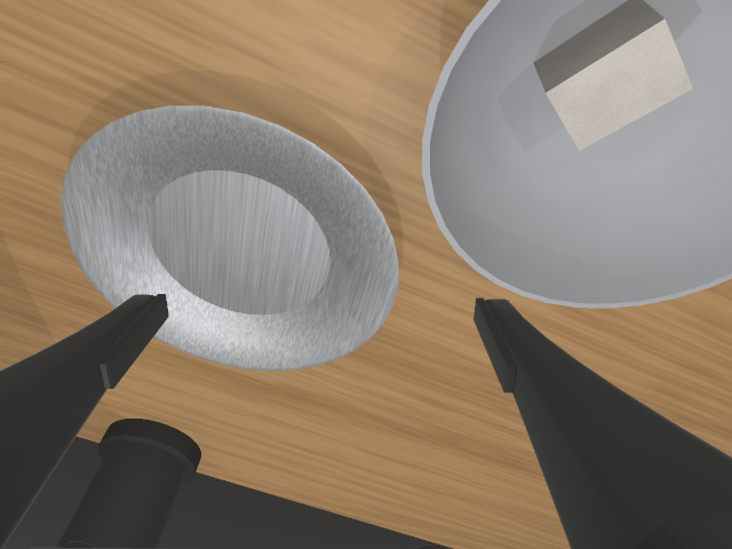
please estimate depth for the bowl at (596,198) roughly 249 millimeters
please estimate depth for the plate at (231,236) roughly 296 millimeters
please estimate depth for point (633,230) roughly 245 millimeters
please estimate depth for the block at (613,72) roughly 182 millimeters
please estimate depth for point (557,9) roughly 196 millimeters
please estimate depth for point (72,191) roughly 269 millimeters
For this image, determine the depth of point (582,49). roughly 193 millimeters
